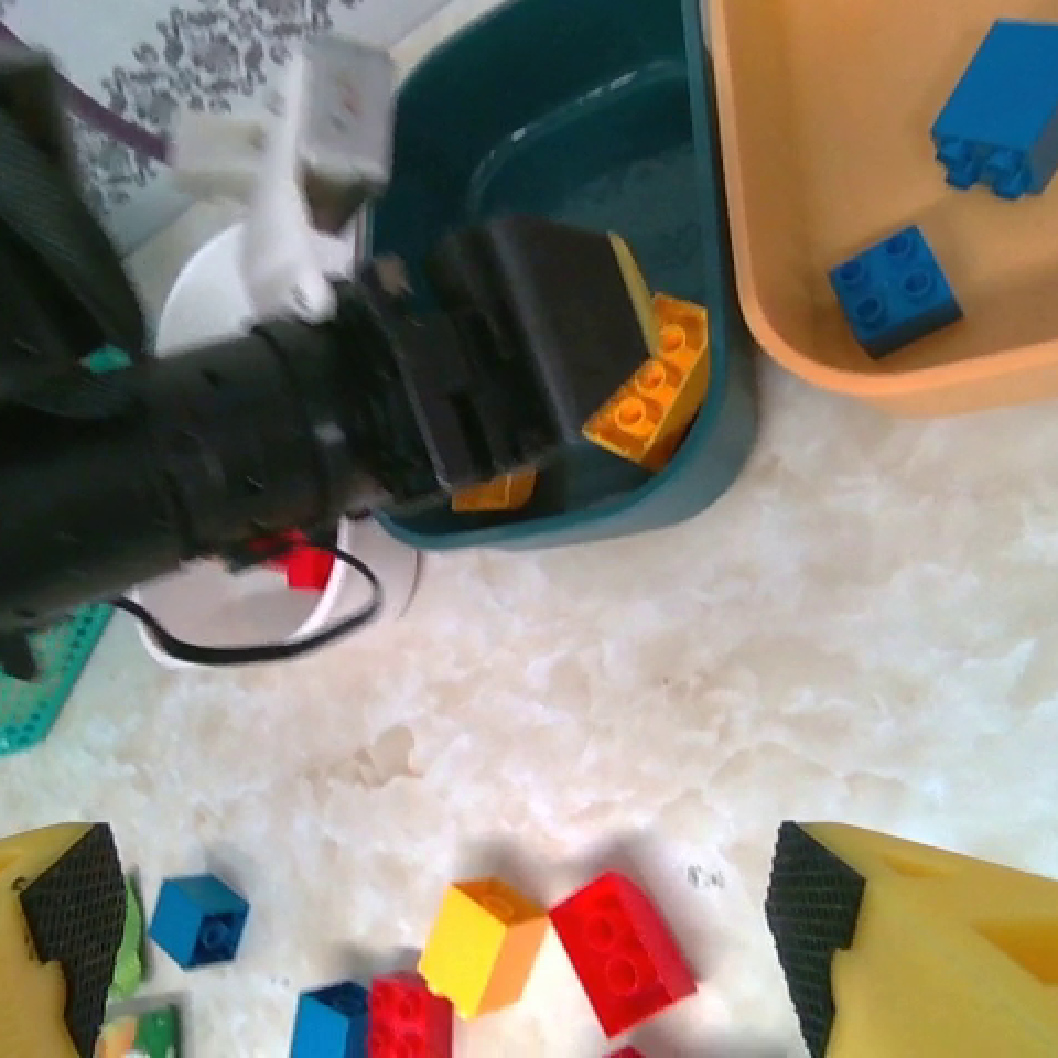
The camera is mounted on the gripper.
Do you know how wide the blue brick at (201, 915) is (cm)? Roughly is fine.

5 centimeters

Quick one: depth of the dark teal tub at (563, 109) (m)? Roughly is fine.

0.42 meters

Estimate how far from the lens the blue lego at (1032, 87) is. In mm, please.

266 millimeters

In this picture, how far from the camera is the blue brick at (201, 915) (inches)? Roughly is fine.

17 inches

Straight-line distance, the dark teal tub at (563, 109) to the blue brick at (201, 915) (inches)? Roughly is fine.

17 inches

